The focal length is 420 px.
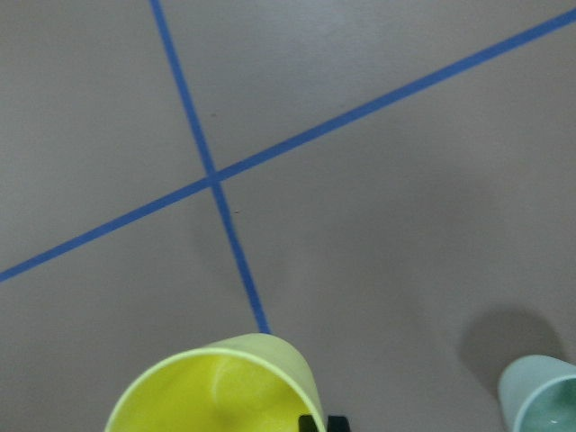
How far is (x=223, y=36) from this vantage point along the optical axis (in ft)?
1.297

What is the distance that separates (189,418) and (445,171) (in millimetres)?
265

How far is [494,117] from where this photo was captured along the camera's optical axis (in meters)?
0.338

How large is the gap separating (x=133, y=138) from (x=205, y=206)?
10.4cm

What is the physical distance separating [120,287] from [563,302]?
38.8 centimetres

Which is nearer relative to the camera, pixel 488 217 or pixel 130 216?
pixel 488 217

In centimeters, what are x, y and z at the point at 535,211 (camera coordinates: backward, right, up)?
(-32.8, 19.6, 0.3)

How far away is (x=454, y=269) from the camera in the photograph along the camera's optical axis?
1.113 ft

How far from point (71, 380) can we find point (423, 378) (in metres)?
0.338

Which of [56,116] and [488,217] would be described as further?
[56,116]

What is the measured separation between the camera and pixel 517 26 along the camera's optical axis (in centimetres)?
33.7

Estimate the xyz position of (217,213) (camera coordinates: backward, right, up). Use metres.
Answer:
(-0.388, -0.066, 0.001)

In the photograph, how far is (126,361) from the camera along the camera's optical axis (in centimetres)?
40.2

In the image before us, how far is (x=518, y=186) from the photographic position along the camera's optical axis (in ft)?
1.088

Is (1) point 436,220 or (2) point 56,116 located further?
(2) point 56,116

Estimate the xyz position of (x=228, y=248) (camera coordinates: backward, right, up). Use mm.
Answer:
(-384, -56, -32)

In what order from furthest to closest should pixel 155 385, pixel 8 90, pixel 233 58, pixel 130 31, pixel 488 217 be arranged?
pixel 8 90, pixel 130 31, pixel 233 58, pixel 488 217, pixel 155 385

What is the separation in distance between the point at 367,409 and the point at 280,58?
0.317 meters

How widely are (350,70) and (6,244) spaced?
1.299 ft

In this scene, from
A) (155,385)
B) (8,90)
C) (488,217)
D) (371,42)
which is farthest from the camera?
(8,90)

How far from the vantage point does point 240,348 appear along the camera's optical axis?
0.189 meters

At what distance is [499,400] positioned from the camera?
32.7 cm

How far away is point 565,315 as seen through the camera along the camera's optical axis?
319 millimetres
